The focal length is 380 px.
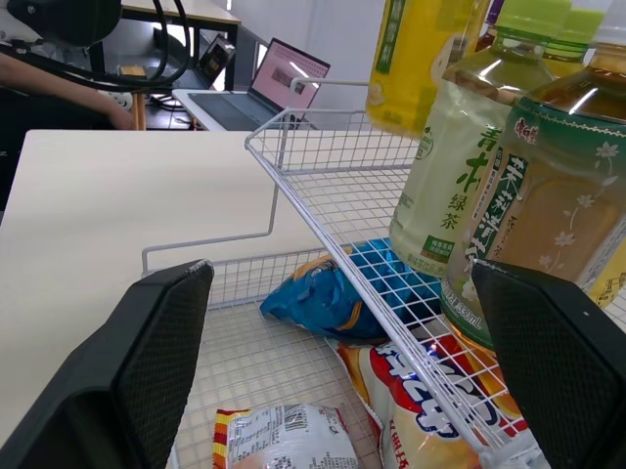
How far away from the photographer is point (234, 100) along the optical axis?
48.77 inches

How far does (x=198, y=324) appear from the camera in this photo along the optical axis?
90 millimetres

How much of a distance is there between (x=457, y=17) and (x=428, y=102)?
4.7 cm

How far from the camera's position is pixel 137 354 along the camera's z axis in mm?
60

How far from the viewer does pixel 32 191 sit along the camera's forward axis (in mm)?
472

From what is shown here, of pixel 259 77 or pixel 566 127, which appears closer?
pixel 566 127

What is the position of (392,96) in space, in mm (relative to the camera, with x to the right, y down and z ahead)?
(50, -89, 245)

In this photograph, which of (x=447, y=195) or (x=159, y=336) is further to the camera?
(x=447, y=195)

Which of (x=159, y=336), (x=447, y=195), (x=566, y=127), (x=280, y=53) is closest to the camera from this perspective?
(x=159, y=336)

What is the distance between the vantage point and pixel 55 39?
251 millimetres

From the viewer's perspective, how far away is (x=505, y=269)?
3.50 inches

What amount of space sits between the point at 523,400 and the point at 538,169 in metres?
0.10

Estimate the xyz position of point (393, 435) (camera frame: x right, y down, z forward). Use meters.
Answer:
(0.048, 0.123, 0.233)

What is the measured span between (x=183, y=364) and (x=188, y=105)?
1.20 meters

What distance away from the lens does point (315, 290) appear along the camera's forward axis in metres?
0.27

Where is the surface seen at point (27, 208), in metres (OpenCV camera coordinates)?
(-0.336, -0.031, 0.443)

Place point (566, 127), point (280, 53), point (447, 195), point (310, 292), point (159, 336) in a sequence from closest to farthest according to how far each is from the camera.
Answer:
point (159, 336)
point (566, 127)
point (447, 195)
point (310, 292)
point (280, 53)

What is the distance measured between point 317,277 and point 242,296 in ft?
0.46

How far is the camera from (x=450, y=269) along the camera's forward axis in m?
0.19

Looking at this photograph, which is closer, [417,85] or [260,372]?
[417,85]

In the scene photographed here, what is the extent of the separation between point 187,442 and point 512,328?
0.25 meters

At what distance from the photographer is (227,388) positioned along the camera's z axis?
0.30m

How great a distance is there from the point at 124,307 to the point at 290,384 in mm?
265
